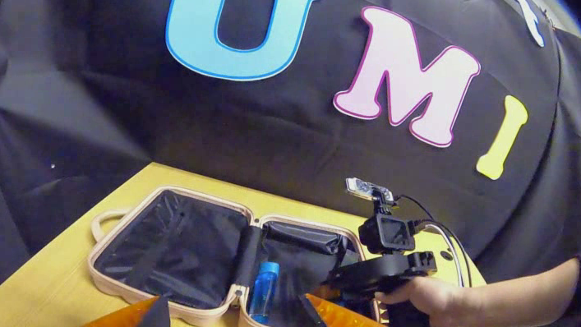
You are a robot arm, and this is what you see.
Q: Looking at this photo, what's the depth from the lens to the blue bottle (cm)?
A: 41.4 cm
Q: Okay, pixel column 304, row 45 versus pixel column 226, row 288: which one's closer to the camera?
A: pixel column 226, row 288
